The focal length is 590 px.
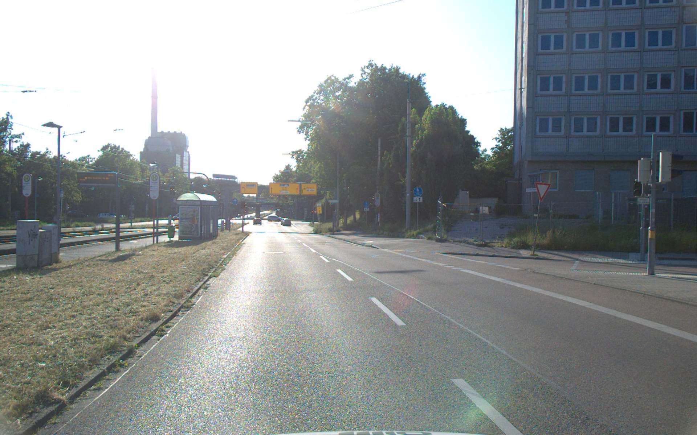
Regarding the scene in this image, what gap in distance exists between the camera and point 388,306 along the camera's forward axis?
32.5 ft

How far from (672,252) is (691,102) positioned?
66.4 ft

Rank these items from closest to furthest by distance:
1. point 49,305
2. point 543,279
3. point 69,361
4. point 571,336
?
1. point 69,361
2. point 571,336
3. point 49,305
4. point 543,279

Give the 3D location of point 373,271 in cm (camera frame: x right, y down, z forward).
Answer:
(55, 153, 1640)

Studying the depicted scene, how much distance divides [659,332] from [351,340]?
3.98 m

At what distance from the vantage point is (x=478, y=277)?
47.4 ft

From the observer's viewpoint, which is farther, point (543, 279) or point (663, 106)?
point (663, 106)

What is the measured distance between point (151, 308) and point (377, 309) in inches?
141

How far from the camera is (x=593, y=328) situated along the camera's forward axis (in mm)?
7911

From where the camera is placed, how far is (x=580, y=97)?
39426 millimetres

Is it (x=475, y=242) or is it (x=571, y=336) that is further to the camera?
(x=475, y=242)

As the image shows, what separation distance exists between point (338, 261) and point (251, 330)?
39.4 feet

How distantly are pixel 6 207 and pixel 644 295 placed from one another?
3133 inches

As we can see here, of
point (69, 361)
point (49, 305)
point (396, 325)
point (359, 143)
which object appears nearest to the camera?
point (69, 361)

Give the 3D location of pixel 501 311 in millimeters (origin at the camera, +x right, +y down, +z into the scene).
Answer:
(2361, 1484, 9362)

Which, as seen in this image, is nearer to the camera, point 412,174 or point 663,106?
point 663,106

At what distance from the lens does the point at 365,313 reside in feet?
30.4

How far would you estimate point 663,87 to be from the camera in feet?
128

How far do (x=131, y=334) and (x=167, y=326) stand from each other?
3.10 ft

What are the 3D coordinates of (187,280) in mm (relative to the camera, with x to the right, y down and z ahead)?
(-3801, 1440, 13379)

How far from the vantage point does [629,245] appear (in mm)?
24454

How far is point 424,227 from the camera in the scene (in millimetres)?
37621

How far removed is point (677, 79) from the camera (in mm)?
38784
